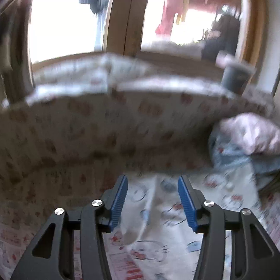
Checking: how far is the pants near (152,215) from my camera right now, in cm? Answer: 17.2
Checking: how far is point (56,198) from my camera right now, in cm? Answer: 18.4
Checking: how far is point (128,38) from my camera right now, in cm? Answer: 26.4
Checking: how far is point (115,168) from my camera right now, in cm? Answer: 25.3
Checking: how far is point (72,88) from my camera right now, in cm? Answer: 18.9
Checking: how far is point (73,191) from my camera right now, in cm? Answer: 20.2
